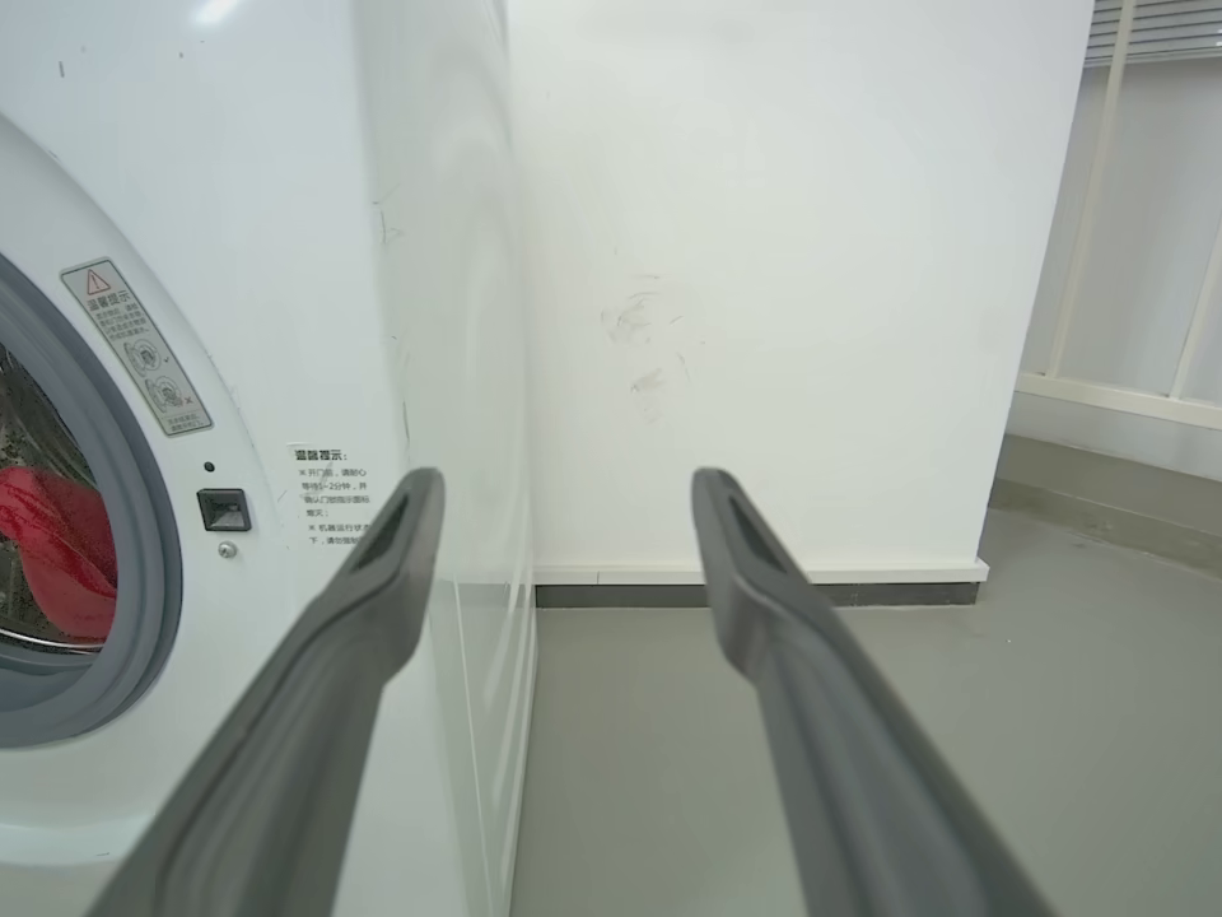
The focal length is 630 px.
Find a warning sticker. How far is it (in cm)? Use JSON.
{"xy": [101, 291], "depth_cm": 26.7}
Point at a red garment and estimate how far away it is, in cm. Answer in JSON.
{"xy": [38, 507], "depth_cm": 38.5}
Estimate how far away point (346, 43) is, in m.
0.21
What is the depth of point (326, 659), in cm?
7.4
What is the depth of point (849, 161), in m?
0.78
